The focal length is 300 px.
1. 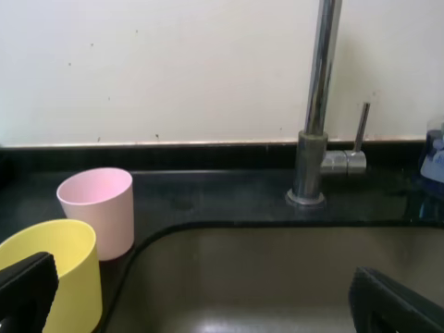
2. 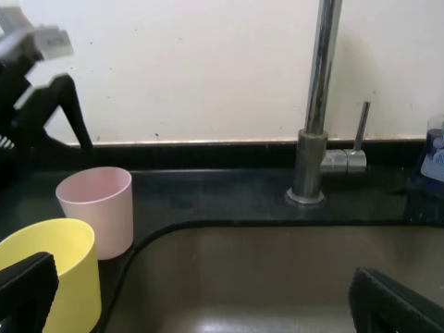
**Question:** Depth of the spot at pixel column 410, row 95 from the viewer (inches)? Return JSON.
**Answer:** {"estimate_in": 18.9}

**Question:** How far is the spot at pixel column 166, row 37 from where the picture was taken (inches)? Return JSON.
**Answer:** {"estimate_in": 16.8}

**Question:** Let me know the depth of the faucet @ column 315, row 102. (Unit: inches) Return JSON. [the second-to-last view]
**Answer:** {"estimate_in": 14.5}

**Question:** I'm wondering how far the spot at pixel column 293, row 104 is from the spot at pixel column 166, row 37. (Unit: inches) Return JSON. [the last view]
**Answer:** {"estimate_in": 8.4}

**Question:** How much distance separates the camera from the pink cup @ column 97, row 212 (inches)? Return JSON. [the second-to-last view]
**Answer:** {"estimate_in": 11.1}

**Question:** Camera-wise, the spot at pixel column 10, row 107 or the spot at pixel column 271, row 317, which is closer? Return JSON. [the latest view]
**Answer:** {"estimate": "spot at pixel column 10, row 107"}

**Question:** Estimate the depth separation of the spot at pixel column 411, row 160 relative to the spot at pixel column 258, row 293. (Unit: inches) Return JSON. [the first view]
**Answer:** {"estimate_in": 3.5}

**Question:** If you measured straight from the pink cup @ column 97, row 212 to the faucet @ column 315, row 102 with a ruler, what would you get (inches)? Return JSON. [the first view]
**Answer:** {"estimate_in": 10.7}

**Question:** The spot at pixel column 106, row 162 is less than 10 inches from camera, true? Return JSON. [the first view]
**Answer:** {"estimate": false}

